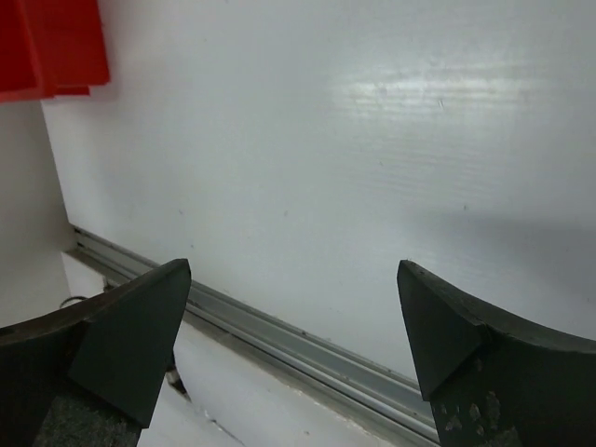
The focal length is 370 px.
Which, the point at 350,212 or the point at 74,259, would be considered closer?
the point at 350,212

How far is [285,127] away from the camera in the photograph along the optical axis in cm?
28.2

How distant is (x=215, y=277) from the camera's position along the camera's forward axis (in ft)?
1.313

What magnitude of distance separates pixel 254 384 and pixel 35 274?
55.9 centimetres

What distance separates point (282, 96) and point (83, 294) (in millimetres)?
636

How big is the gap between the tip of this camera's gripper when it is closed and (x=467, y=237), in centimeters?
12.0

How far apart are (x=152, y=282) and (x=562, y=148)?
19.0 cm

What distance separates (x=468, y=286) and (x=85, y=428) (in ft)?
0.668

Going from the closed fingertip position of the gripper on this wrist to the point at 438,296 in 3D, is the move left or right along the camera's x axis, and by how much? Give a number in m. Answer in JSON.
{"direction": "right", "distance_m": 0.043}

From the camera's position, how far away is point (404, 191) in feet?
0.762

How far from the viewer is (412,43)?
206mm

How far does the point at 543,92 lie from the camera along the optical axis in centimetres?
17.3

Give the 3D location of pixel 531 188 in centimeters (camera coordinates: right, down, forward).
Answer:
(11.6, -1.7, 18.7)

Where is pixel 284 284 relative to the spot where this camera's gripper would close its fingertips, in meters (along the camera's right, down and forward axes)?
(-0.014, 0.038, 0.180)

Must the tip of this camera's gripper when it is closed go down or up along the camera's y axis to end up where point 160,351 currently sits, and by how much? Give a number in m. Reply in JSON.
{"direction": "down", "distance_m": 0.024}

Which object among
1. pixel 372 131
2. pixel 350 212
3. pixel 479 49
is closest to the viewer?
pixel 479 49

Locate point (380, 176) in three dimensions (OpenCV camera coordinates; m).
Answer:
(0.049, -0.029, 0.241)

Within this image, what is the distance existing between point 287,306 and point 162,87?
0.256m

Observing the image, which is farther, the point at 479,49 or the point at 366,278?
the point at 366,278

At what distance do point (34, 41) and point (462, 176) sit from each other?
16.52 inches

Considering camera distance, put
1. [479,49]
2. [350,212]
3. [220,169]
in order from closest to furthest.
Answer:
[479,49] < [350,212] < [220,169]

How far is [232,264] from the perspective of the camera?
37.3cm

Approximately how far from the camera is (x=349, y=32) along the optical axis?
0.750 feet

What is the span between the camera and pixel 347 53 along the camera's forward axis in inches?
9.18

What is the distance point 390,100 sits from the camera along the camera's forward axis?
223 millimetres

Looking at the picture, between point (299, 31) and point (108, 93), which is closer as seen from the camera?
point (299, 31)

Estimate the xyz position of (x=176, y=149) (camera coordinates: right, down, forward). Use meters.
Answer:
(-0.137, -0.075, 0.384)
